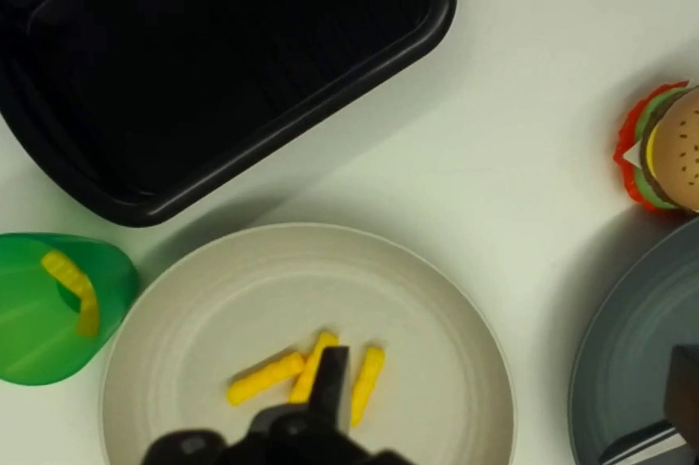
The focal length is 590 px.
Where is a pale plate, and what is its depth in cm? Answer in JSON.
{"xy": [429, 321], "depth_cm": 37.1}
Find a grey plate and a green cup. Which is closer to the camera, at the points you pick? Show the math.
Grey plate: pixel (622, 337), depth ≈ 37.5 cm
Green cup: pixel (3, 337), depth ≈ 31.6 cm
Comparison: 31.6 < 37.5
Closer: green cup
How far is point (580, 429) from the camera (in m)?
0.372
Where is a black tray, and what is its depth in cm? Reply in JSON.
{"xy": [252, 152], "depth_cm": 33.0}
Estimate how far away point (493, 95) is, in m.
0.348
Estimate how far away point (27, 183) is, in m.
0.357
